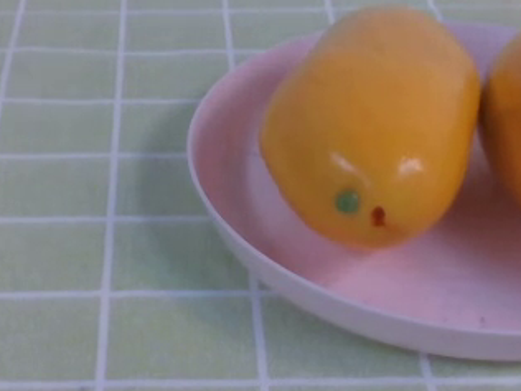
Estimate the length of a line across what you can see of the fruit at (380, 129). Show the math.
Actual span ≈ 6.4 cm
Opposite edges: (302, 62), (455, 193)
Span in pixels = √((455 − 302)² + (193 − 62)²) = 201 px
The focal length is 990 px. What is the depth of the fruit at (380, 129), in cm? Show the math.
Depth = focal length × actual span ÷ span in pixels = 990 × 6.4 ÷ 201 = 31.5 cm
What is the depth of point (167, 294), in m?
0.323
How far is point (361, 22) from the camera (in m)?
0.337
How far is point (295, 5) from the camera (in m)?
0.476
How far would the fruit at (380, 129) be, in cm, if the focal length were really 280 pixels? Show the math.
Depth = focal length × actual span ÷ span in pixels = 280 × 6.4 ÷ 201 = 8.9 cm
